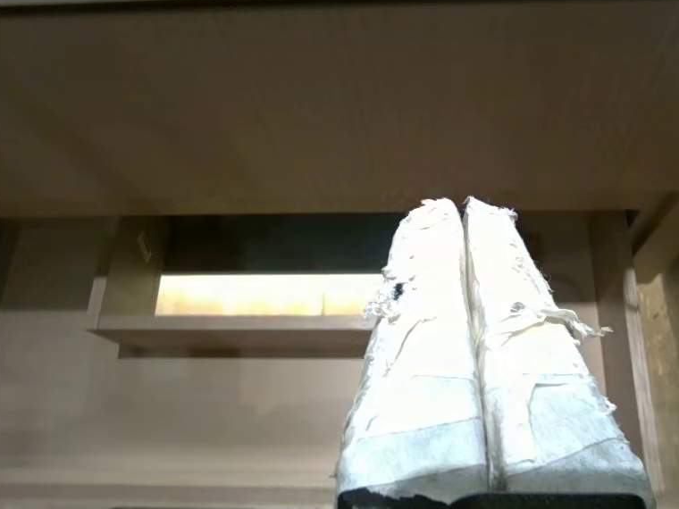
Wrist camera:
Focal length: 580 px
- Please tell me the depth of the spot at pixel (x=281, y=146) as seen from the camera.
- 54.1 cm.
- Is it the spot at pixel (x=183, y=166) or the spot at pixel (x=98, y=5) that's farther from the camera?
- The spot at pixel (x=183, y=166).
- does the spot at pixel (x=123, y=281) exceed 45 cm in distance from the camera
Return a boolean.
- True
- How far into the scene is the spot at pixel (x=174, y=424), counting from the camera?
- 80.1 cm.
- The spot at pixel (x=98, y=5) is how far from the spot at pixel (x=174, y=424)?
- 56.9 cm.
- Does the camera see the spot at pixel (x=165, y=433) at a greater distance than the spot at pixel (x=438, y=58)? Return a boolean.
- True
